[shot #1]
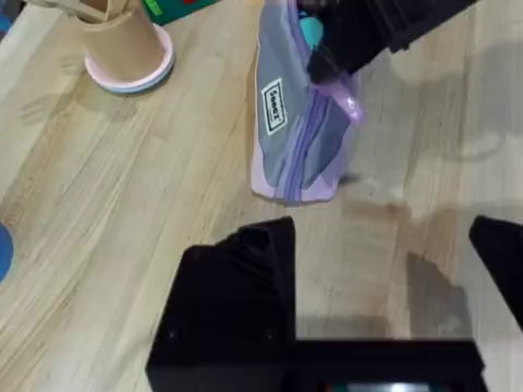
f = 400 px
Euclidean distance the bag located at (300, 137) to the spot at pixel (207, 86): 0.150 m
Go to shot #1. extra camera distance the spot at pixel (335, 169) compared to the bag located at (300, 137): 0.054 m
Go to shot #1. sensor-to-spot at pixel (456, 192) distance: 0.319 m
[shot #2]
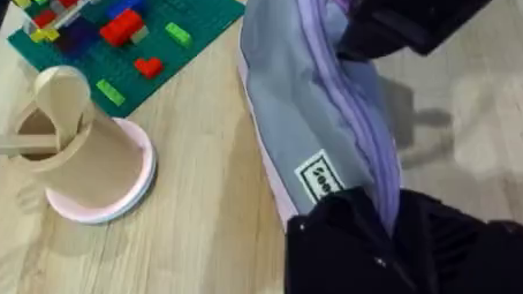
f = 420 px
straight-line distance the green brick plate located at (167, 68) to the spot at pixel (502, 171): 0.258 m
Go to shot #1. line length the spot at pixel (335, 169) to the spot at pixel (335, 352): 0.207 m
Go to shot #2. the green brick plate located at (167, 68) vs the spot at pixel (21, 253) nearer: the spot at pixel (21, 253)
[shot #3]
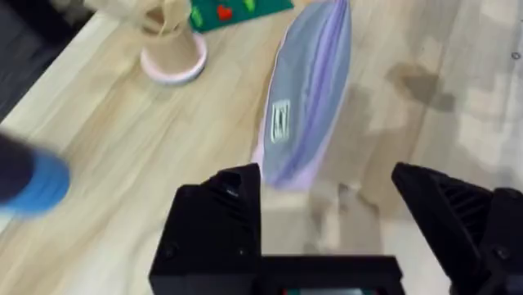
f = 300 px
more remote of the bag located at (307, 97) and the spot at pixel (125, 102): the spot at pixel (125, 102)
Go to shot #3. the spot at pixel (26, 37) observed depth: 1.399 m
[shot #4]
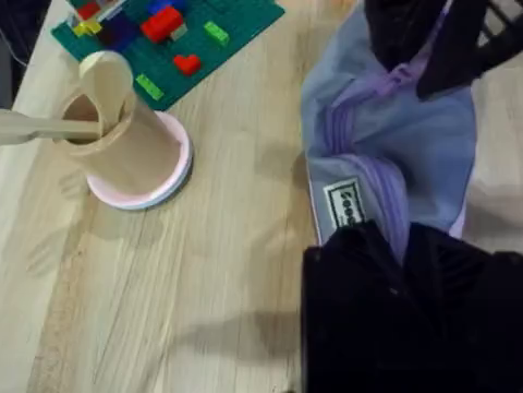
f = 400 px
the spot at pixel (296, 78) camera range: 0.320 m
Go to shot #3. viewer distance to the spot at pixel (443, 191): 0.137 m
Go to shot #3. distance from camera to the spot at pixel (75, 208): 0.319 m
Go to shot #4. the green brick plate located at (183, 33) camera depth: 0.357 m
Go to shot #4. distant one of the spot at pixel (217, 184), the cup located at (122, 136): the spot at pixel (217, 184)
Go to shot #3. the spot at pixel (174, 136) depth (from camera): 0.348 m
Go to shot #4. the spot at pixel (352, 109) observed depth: 0.196 m
